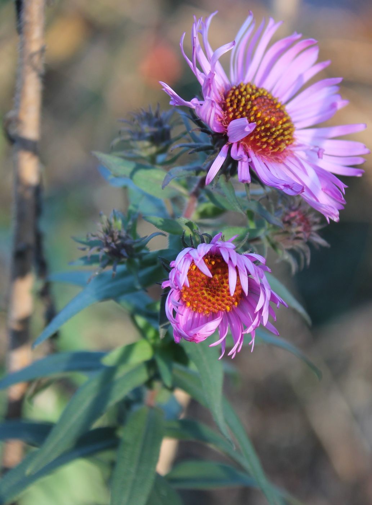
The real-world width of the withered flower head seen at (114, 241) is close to twelve millimetres.
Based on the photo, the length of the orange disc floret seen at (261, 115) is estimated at fourteen millimetres.
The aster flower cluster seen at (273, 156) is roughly thirty-two millimetres across.
